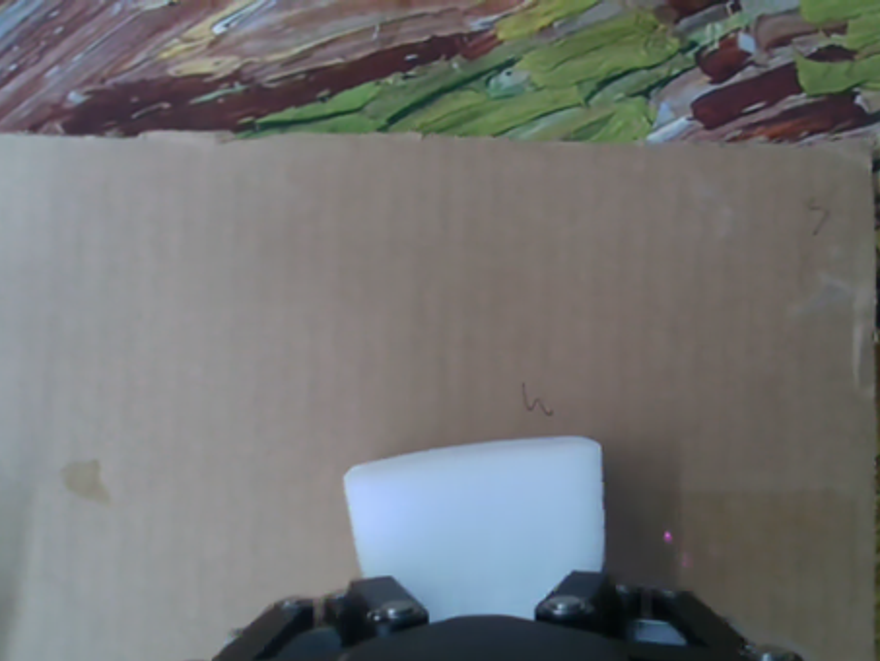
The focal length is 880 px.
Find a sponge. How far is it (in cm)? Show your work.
Pixel: (476, 516)
Edges: (356, 541), (602, 522)
Apparent size = sqrt((602 - 356)^2 + (541 - 522)^2) = 247 px
True size ≈ 5.7 cm
Distance from the camera = focal length * true size / apparent size = 880 * 5.7 / 247 = 20.3 cm
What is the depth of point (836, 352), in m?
0.271
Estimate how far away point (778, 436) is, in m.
0.270
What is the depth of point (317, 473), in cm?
26.8
